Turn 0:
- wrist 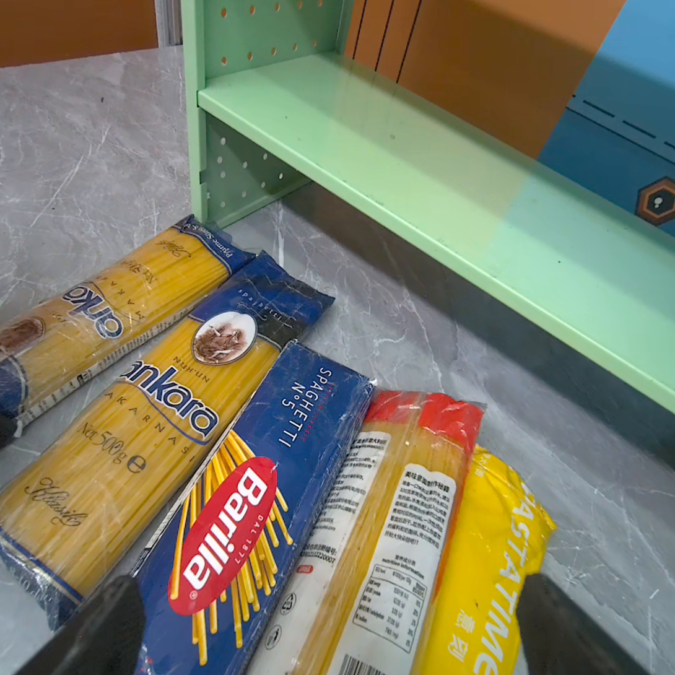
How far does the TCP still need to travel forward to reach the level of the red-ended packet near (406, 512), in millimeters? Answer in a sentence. I'd say 112 millimeters.
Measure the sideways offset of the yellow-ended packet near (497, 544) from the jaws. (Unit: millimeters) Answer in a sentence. It comes to 101 millimeters right.
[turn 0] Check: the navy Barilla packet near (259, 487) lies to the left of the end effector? yes
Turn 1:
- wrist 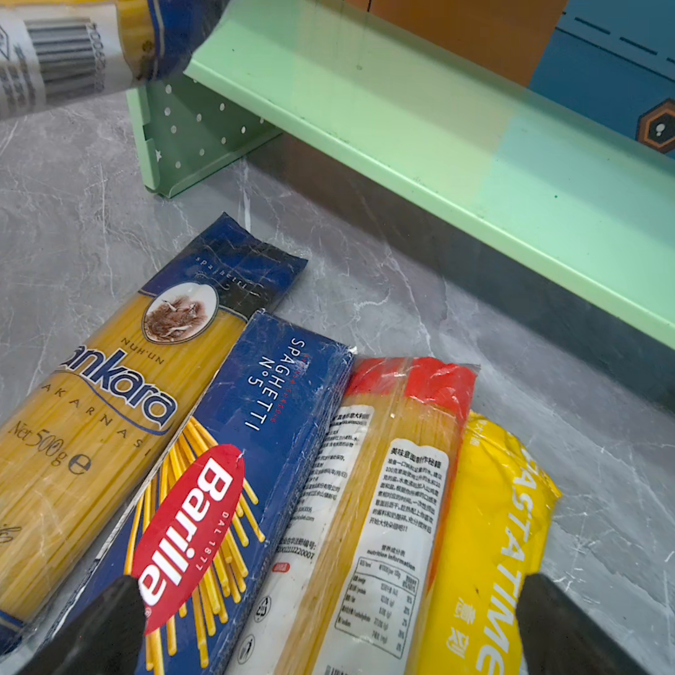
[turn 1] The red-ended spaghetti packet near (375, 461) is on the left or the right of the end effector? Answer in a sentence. The answer is right.
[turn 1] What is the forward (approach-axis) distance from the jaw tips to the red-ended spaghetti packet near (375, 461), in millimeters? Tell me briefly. About 116 millimeters, forward only.
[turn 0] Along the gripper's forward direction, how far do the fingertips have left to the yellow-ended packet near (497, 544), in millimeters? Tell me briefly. 116 millimeters ahead.
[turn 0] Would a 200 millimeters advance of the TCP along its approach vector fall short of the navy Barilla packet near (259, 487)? no
